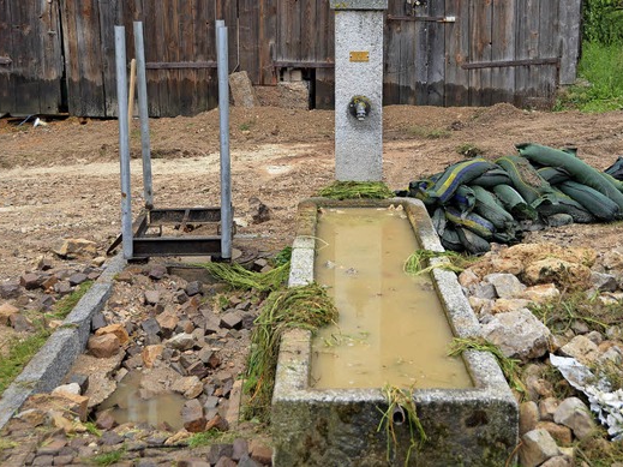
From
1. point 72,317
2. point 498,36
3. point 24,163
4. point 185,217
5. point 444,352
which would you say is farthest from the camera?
point 498,36

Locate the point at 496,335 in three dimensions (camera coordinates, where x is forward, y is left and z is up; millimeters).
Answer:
(4504, -965, -532)

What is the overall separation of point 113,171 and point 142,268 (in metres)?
4.58

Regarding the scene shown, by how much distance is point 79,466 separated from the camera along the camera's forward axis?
13.4 feet

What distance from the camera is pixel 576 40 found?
1369 centimetres

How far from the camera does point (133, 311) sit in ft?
20.1

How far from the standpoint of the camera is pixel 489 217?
7500mm

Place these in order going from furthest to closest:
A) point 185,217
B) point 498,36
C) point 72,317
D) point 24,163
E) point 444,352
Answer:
point 498,36 → point 24,163 → point 185,217 → point 72,317 → point 444,352

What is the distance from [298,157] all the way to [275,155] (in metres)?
0.36

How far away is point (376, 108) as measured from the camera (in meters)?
8.04

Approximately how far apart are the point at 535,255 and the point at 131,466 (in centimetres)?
307

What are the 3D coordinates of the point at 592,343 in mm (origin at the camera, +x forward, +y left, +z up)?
(4605, -1502, -591)

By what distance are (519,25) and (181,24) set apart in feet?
17.4

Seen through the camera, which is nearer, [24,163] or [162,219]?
[162,219]

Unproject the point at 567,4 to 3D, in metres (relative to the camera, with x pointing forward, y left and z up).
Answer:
(13.51, -4.01, 3.60)

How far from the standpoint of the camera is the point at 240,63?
45.4 ft

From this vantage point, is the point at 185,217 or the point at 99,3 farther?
the point at 99,3

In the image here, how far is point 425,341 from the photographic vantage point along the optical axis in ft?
15.0

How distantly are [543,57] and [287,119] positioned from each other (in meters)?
4.25

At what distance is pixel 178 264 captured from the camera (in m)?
6.78

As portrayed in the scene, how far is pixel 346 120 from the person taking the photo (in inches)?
320

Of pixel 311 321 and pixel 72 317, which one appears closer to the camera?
pixel 311 321

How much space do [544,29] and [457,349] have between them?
10517 mm
